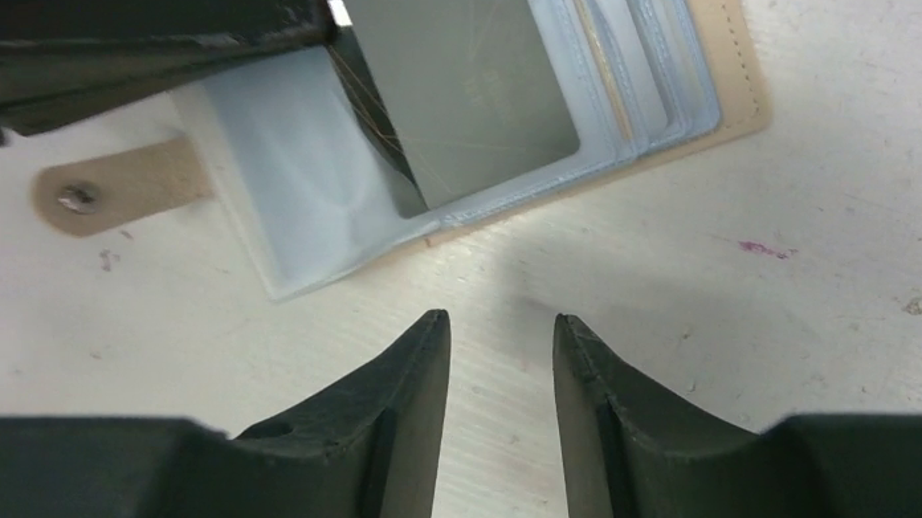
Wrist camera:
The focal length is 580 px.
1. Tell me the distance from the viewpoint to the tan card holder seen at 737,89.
Close to 0.148 metres.
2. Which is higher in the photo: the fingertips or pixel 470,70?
Pixel 470,70 is higher in the photo.
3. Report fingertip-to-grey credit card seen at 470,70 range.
The grey credit card seen at 470,70 is 0.069 metres away.
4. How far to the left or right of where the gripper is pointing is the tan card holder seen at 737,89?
0.062 metres to the right, approximately.
